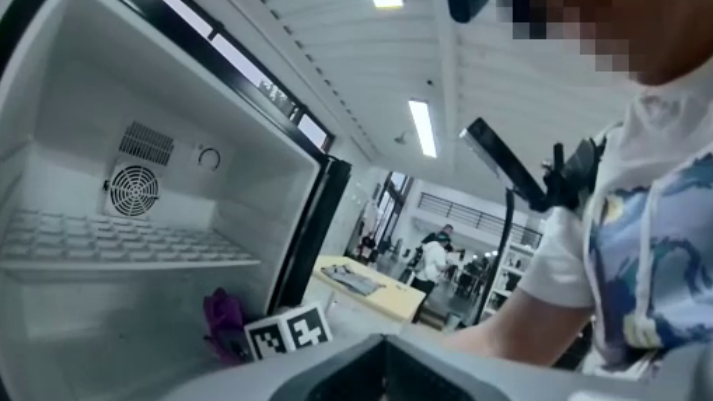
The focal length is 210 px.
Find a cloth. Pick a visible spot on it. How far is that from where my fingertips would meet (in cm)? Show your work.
Where the fingertips would meet: pixel (392, 330), depth ≈ 11.0 cm
Cloth: pixel (341, 275), depth ≈ 134.4 cm
Forward = object depth - fingertip depth = 134.4 - 11.0 = 123.4 cm
Right of the fingertips ≈ -24.7 cm
Down from the fingertips ≈ 22.4 cm
Total distance = √(forward² + right² + down²) = √(123.4² + (-24.7)² + 22.4²) = 127.8 cm
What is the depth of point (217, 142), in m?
0.29
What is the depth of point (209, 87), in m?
0.13
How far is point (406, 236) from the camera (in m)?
4.51
